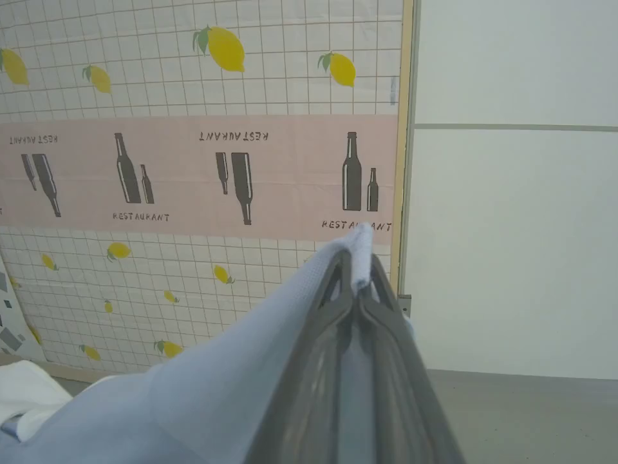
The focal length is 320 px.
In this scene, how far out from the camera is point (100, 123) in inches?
33.68

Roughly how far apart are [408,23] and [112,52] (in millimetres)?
688

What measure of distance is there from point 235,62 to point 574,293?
1.135 meters

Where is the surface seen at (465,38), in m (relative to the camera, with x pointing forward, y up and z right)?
(0.725, 0.473, 0.381)

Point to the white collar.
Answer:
(18, 393)

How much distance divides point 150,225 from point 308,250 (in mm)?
450

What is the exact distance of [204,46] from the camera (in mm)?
730

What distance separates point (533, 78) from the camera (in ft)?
2.354

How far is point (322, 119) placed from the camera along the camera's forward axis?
0.722 meters

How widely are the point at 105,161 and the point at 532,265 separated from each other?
1239 millimetres

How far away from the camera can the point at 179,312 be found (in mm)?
1012

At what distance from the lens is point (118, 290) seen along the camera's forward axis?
104.2 centimetres

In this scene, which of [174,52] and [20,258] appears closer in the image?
[174,52]

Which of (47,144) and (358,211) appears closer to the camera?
(358,211)

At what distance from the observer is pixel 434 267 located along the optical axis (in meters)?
0.949

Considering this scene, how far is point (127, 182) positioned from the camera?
89.6 cm

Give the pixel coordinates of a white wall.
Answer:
(575, 225)

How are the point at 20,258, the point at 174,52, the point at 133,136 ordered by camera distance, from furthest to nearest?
1. the point at 20,258
2. the point at 133,136
3. the point at 174,52

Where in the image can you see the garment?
[228, 387]

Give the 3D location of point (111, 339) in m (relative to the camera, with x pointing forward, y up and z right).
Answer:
(1.130, -0.362, -0.663)
